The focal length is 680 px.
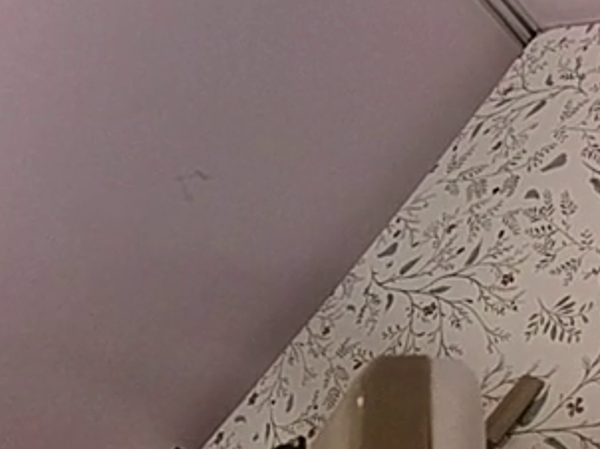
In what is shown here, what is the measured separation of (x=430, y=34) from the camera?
0.855 m

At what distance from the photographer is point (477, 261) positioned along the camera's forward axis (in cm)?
61.5

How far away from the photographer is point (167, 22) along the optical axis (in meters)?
0.754

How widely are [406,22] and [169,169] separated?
356 millimetres

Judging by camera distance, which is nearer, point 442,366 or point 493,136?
point 442,366

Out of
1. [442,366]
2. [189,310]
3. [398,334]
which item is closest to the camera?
[442,366]

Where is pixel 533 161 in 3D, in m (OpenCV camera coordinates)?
(0.233, -0.060, 0.647)

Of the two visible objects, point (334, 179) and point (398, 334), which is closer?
point (398, 334)

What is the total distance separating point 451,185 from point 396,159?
129 mm

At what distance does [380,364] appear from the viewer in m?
0.078

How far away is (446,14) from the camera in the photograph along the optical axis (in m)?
0.859

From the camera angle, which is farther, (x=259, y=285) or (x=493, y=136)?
(x=259, y=285)

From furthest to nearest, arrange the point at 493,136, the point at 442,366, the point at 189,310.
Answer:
the point at 189,310 > the point at 493,136 > the point at 442,366

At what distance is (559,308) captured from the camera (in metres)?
0.488

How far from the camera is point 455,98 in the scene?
87.9 cm

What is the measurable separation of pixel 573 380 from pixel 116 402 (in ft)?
1.854

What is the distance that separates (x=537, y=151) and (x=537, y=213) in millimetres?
94

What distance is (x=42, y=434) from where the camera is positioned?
0.781 meters

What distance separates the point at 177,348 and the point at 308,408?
21.3 cm

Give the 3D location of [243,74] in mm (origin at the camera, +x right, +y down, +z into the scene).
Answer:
(-68, -176, 790)

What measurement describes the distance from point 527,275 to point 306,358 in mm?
292

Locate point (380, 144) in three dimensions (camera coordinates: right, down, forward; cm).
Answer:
(10.3, -10.2, 85.6)

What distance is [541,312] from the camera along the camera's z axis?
0.501m
